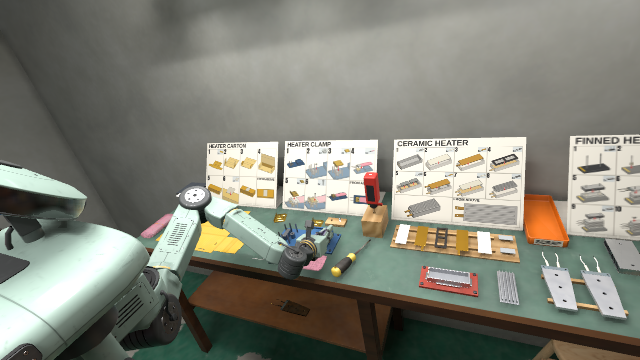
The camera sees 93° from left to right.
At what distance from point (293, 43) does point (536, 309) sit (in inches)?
44.77

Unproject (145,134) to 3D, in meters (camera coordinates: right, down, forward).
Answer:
(-1.012, -0.264, 1.780)

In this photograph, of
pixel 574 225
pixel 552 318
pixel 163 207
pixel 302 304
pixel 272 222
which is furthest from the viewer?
pixel 163 207

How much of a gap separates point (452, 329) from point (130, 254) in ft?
5.370

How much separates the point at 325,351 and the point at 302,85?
4.408ft

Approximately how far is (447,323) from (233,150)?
1411mm

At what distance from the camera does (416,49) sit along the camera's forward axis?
1.031m

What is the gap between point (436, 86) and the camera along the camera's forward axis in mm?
1064

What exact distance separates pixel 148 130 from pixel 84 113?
1.706ft

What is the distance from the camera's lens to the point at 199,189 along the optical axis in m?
0.958

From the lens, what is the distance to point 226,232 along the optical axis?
4.215 ft

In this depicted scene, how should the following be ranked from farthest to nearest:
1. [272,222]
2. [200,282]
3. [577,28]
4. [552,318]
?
[200,282]
[272,222]
[577,28]
[552,318]

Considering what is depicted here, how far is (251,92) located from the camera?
1.363m

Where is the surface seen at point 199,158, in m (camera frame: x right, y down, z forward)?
(-0.670, -0.120, 1.705)

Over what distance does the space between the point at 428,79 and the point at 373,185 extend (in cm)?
41.8

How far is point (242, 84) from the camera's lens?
1.360 meters

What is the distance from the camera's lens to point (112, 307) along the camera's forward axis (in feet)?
1.526

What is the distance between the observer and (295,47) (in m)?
1.186

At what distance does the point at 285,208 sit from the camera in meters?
1.362

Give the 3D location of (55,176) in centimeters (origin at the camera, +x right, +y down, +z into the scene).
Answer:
(-179.8, -2.4, 208.6)

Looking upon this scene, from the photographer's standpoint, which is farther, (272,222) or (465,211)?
(272,222)

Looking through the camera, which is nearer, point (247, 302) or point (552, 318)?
point (552, 318)

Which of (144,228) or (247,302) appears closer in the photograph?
(247,302)
